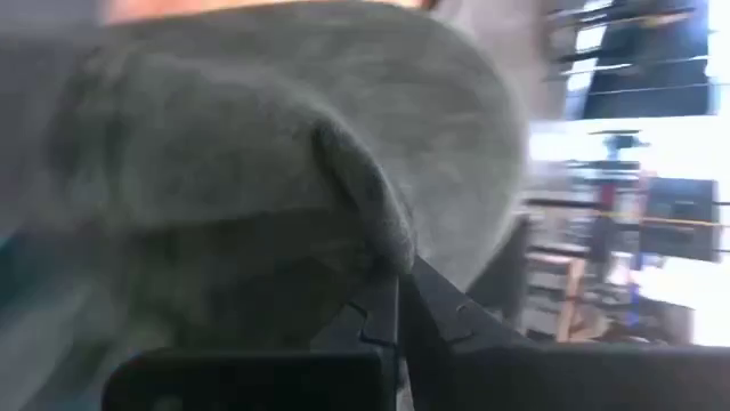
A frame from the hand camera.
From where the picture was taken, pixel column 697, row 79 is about 3.36 meters away.
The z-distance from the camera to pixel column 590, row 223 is 3.31 meters.
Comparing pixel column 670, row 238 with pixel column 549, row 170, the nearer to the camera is pixel column 670, row 238.
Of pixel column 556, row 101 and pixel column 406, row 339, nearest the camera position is pixel column 406, row 339.
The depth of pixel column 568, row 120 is 3.80 meters.
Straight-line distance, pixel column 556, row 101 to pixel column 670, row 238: 1.71 meters.
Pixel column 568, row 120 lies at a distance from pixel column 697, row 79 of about 1.08 meters.
